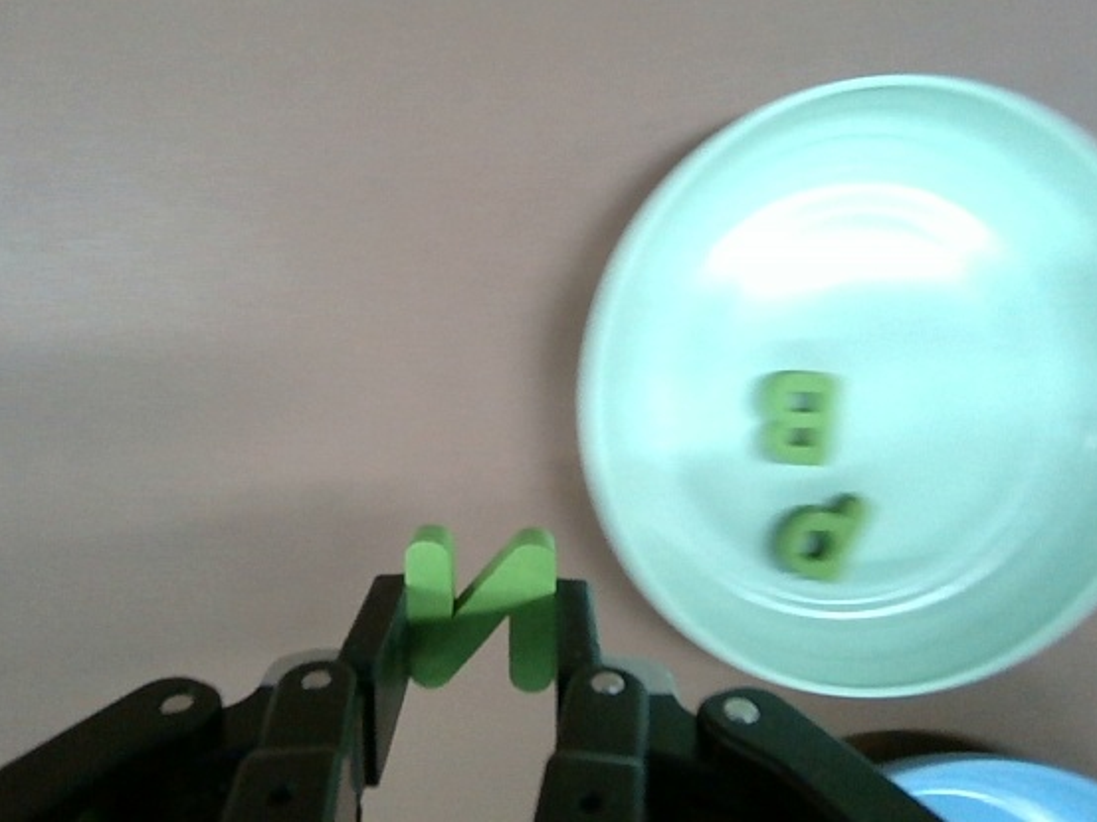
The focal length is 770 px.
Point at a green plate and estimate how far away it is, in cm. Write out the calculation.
Pixel: (868, 365)
Edges: (867, 80), (867, 696)
Size in pixels = 696 - 80 = 616 px
Actual size ~ 19.5 cm
Distance = focal length * actual size / size in pixels = 770 * 19.5 / 616 = 24.4 cm
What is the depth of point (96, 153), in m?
0.242
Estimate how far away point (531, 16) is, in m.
0.247
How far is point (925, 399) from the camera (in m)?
0.263
